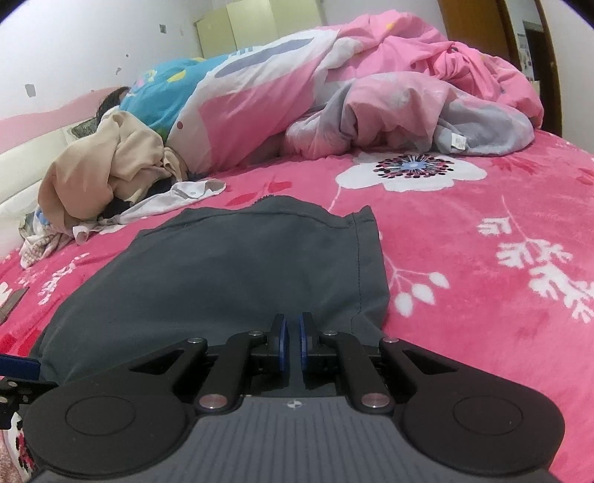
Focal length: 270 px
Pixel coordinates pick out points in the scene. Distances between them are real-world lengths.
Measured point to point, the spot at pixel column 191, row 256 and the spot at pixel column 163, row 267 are 0.9 inches apart.
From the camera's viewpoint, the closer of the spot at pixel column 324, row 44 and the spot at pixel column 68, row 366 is the spot at pixel column 68, row 366.
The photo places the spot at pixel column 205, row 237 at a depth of 8.3 inches.
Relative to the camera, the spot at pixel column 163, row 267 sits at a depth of 7.6 inches.
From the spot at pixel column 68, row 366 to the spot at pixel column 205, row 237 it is 5.6 inches.
